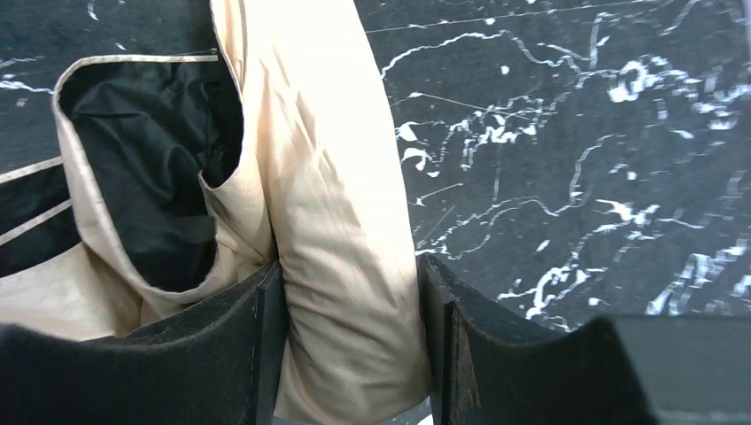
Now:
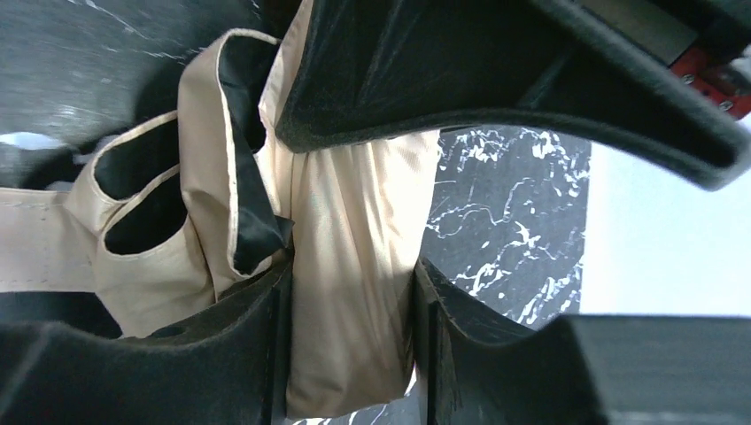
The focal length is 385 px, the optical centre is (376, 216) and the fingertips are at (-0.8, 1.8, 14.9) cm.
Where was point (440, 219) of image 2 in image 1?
[446, 236]
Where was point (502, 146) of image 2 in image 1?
[543, 111]
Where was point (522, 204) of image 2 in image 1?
[608, 174]
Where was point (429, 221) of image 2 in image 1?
[426, 245]
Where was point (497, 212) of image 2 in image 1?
[555, 198]
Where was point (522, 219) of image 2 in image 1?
[610, 193]
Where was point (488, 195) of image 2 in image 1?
[531, 182]
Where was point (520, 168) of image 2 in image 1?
[588, 128]
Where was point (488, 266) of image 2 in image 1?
[556, 270]
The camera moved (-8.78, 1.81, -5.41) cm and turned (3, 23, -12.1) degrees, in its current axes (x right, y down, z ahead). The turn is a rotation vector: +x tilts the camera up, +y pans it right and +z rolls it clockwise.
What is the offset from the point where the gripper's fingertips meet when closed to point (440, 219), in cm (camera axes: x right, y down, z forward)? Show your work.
Same point in image 1: (446, 236)
Lens distortion: small
Corrected for the turn = (446, 236) rotated by (-3, -23, 12.1) degrees = (282, 255)
Shift in x = 282 - 440 = -158 px
Pixels from centre = 282 - 376 = -94 px
Depth = (focal length * move right - pixels from centre * move ahead) / shift = (385 * (-8.78) - (-94) * (-5.41)) / (-158) = (-3380.3 - 508.54) / (-158) = -3888.84 / (-158) = 24.6 cm
Right of the camera = (x - centre x) * depth / focal length = (440 - 376) * 24.6 / 385 = 4.1 cm
Down from the camera = (y - centre y) * depth / focal length = (219 - 216) * 24.6 / 385 = 0.2 cm
From the fingertips = (right, down, depth) - fingertips = (4.1, 0.2, 24.6) - (-0.8, 1.8, 14.9) = (4.9, -1.6, 9.7) cm
Between the fingers? no
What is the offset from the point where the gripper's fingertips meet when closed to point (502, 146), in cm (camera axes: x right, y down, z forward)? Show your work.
Same point in image 1: (543, 111)
Lens distortion: small
Corrected for the turn = (543, 111) rotated by (-3, -23, 12.1) degrees = (393, 159)
Shift in x = 393 - 502 = -109 px
Pixels from centre = 393 - 376 = 17 px
Depth = (focal length * move right - pixels from centre * move ahead) / shift = (385 * (-8.78) - 17 * (-5.41)) / (-109) = (-3380.3 - (-91.97)) / (-109) = -3288.33 / (-109) = 30.2 cm
Right of the camera = (x - centre x) * depth / focal length = (502 - 376) * 30.2 / 385 = 9.9 cm
Down from the camera = (y - centre y) * depth / focal length = (146 - 216) * 30.2 / 385 = -5.5 cm
From the fingertips = (right, down, depth) - fingertips = (9.9, -5.5, 30.2) - (-0.8, 1.8, 14.9) = (10.7, -7.3, 15.3) cm
Between the fingers? no
